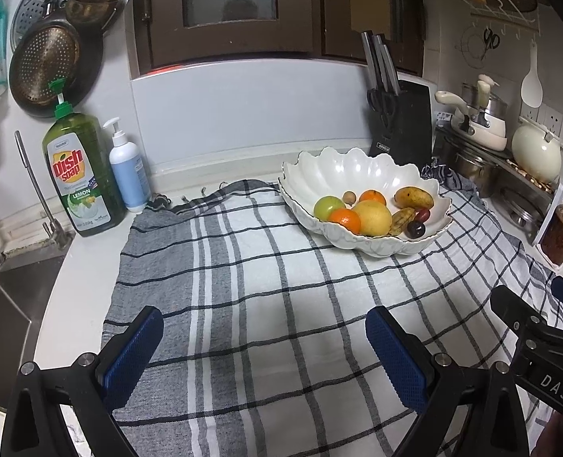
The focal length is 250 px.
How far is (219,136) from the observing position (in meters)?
0.47

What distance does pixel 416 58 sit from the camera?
0.53m

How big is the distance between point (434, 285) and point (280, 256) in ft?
0.73

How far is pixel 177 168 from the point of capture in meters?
0.47

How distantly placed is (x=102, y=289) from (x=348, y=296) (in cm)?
33.3

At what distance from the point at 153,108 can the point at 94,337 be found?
40.1cm

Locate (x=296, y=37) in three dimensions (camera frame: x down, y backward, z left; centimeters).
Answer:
(-39.4, -39.4, -3.8)

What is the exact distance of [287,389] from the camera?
7.53 inches

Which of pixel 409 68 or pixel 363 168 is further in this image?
pixel 409 68

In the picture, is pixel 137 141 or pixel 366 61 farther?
pixel 366 61

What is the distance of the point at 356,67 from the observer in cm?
45.1

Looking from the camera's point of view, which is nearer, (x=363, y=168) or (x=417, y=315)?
(x=417, y=315)

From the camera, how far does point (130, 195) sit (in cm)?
39.5

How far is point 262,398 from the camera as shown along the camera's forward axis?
0.18m

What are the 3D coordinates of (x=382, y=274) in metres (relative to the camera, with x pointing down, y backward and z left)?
(0.060, -0.305, -0.135)

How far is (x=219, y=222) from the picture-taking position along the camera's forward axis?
0.39 metres

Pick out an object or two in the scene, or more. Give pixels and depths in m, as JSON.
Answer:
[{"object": "white scalloped bowl", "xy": [331, 174], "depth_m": 0.464}, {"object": "mango", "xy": [413, 197], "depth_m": 0.363}, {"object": "green fruit", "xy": [327, 206], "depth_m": 0.341}, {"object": "checked cloth", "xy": [267, 306], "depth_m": 0.267}, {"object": "small banana", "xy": [401, 220], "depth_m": 0.342}, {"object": "knife block", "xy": [403, 122], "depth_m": 0.432}]

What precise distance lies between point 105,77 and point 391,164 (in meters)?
0.58
